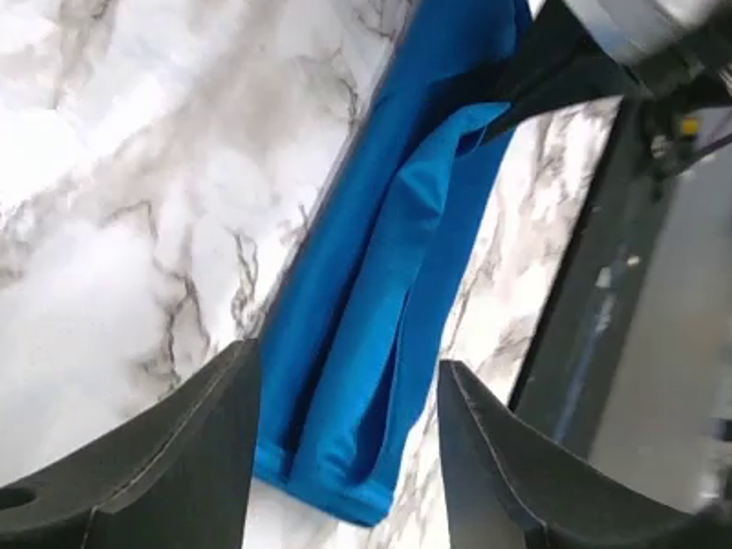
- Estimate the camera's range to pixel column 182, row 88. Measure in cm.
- ~21.3 centimeters
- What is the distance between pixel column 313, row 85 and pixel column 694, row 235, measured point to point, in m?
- ~0.557 meters
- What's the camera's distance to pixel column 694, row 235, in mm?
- ~696 millimeters
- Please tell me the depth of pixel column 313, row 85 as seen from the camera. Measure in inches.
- ~10.1 inches
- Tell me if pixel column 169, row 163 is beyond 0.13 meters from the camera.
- Yes
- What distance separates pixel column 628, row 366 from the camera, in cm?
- ~56.4 centimeters
